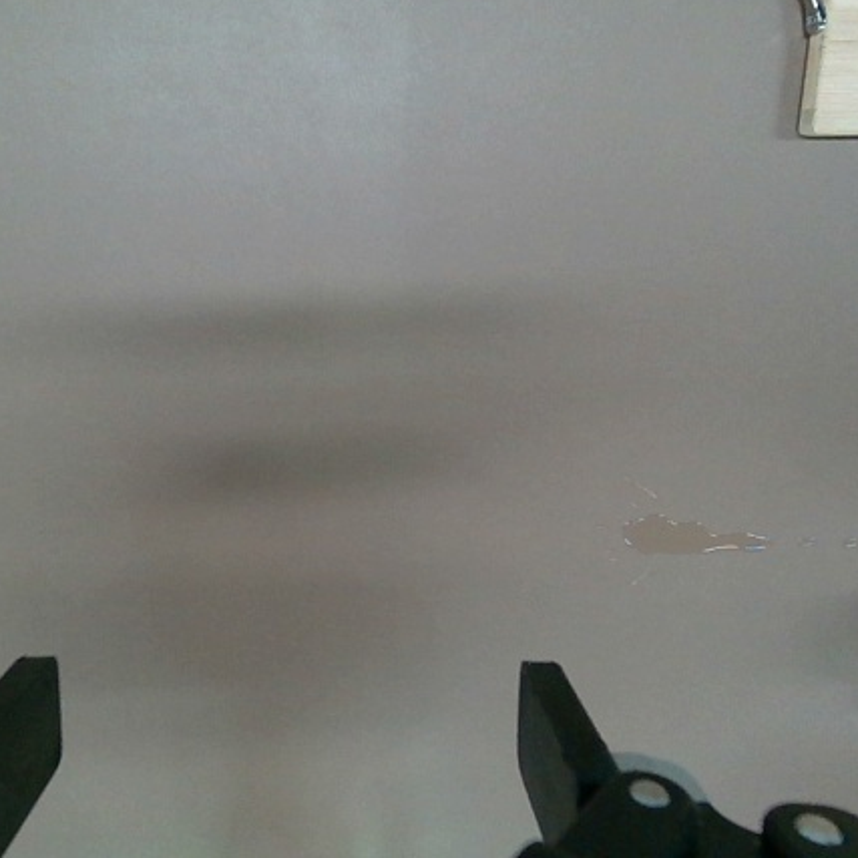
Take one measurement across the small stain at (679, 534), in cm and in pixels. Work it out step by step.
Physical size ~ 9.6 cm
Endpoints: (623, 534), (750, 534)
Size in pixels = 750 - 623 = 127 px
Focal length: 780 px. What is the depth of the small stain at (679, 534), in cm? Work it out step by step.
Depth = focal length * physical size / size in pixels = 780 * 9.6 / 127 = 59.0 cm
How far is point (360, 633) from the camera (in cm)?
57.6
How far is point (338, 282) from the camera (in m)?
0.505
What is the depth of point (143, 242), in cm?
49.2
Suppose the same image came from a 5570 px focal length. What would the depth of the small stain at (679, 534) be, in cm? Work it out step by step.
Depth = focal length * physical size / size in pixels = 5570 * 9.6 / 127 = 421.0 cm
